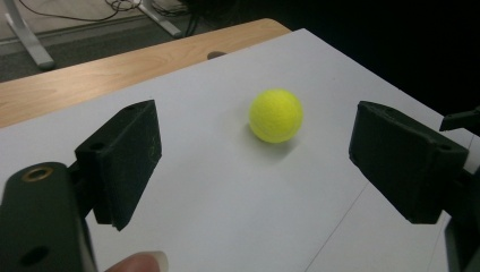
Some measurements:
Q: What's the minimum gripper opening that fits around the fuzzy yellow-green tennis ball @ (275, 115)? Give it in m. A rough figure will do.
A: 0.06 m
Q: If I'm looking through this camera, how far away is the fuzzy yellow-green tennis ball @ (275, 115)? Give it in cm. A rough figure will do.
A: 27 cm
